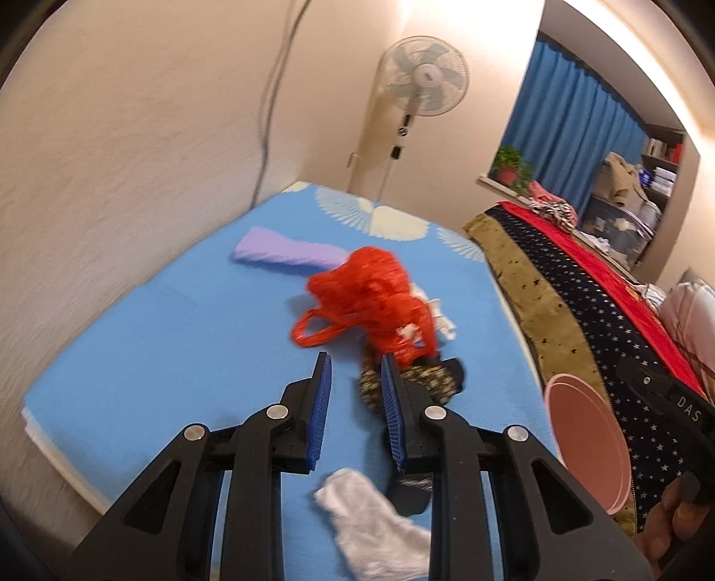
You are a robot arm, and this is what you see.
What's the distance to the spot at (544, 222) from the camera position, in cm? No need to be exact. Roughly 88 centimetres.
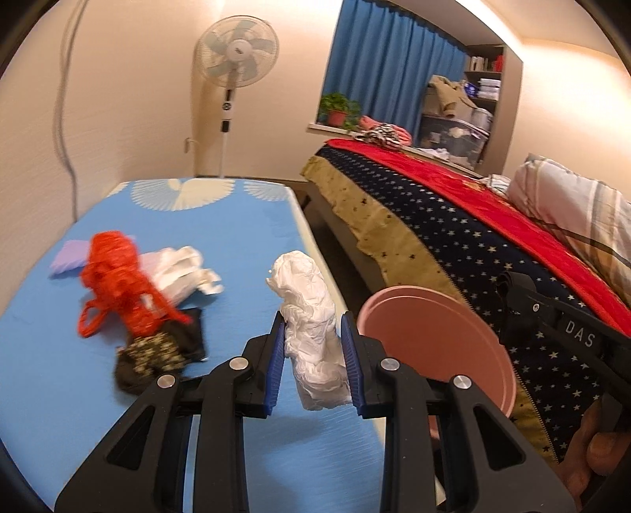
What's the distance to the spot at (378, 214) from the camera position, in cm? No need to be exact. Roughly 61 centimetres.
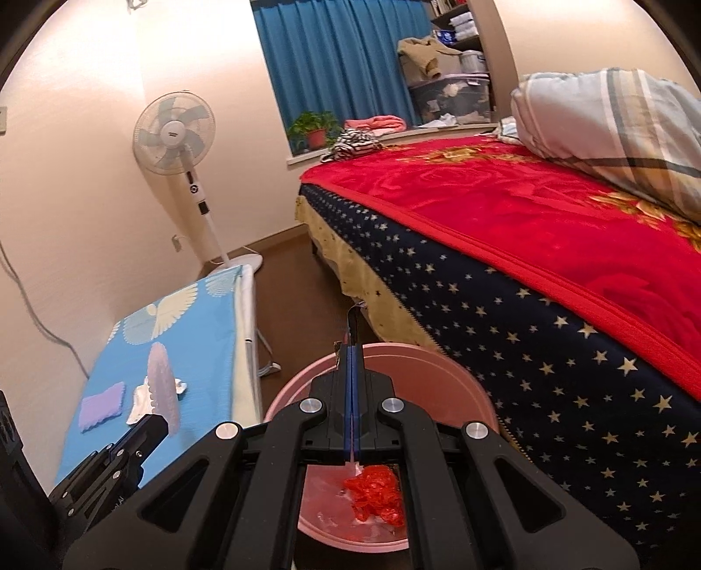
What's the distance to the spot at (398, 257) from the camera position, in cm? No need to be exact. Roughly 35 centimetres.
